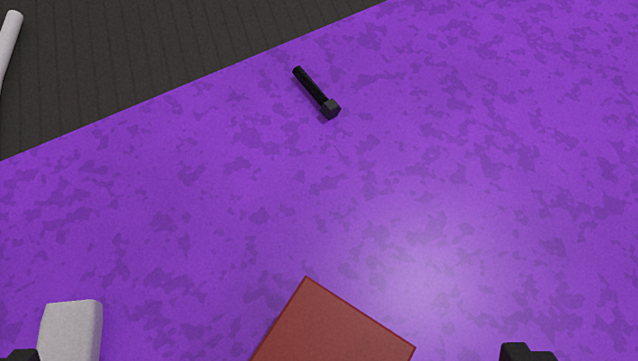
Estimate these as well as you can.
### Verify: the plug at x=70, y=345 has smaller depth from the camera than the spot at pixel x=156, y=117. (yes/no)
yes

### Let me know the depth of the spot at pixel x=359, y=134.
190 mm

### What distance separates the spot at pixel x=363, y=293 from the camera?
158 mm

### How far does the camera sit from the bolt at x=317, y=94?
191 mm

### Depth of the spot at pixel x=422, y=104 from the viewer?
199 mm

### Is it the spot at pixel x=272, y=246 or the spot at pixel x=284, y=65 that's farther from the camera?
the spot at pixel x=284, y=65

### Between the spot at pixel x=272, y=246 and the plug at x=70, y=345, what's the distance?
72 mm

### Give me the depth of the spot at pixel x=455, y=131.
193 mm

